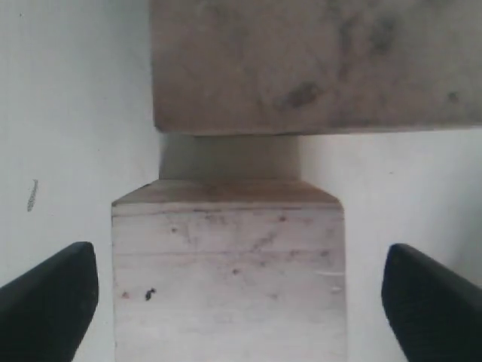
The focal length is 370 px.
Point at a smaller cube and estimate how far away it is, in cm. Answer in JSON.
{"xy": [227, 257], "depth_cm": 8.8}
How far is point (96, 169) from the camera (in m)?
0.15
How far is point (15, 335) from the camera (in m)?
0.08
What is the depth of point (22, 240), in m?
0.15
